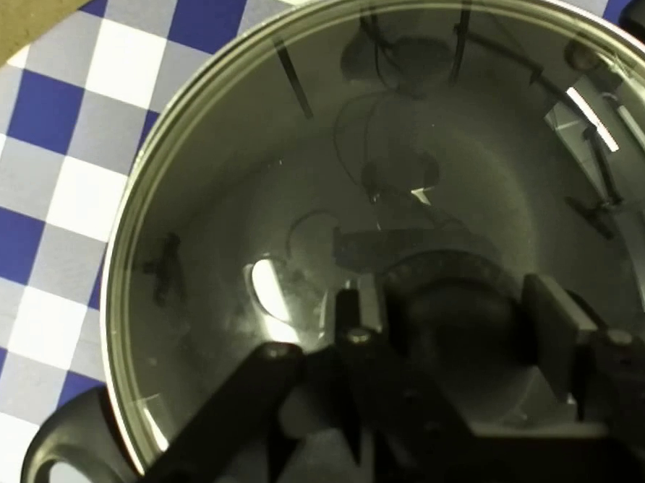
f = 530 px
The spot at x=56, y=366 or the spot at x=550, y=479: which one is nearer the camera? The spot at x=550, y=479
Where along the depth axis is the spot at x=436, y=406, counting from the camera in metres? 0.093 meters
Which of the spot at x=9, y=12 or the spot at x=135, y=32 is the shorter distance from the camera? The spot at x=135, y=32
